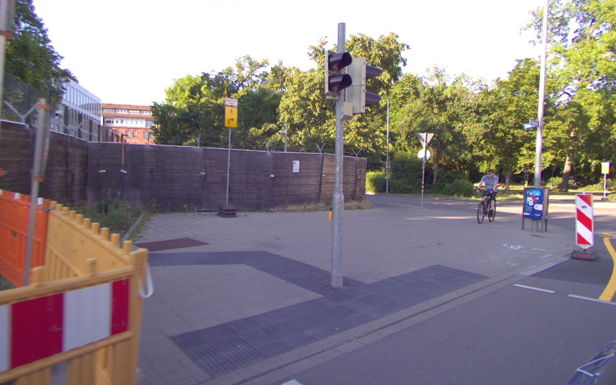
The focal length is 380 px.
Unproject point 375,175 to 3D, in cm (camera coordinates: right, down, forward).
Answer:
(637, -160, 3717)

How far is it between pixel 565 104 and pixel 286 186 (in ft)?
100

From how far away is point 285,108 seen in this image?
1727 centimetres

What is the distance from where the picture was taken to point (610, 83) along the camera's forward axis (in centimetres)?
3861

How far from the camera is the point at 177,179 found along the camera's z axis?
1228 centimetres

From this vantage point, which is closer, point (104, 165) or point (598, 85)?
point (104, 165)

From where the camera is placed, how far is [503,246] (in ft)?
29.2

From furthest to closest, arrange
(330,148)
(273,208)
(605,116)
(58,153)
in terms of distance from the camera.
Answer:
(605,116)
(330,148)
(273,208)
(58,153)

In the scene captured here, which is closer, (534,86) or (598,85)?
(534,86)

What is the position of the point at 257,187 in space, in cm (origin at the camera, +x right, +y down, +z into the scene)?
(-181, -16, 1360)

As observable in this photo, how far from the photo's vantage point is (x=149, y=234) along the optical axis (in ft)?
26.7

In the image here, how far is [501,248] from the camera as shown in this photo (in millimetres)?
8532

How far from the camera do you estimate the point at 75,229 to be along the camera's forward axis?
6743 millimetres

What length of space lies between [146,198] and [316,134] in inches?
337

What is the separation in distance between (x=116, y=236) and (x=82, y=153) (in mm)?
3975

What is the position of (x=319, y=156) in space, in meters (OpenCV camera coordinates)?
(0.42, -1.38, 15.14)

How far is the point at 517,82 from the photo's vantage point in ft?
113

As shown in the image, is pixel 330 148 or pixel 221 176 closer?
pixel 221 176

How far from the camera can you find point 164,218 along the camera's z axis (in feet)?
34.9

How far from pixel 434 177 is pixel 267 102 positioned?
1889 cm

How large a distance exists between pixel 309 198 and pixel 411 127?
23.5 m

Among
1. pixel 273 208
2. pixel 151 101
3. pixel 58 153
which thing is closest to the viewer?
pixel 58 153

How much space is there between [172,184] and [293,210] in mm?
4336
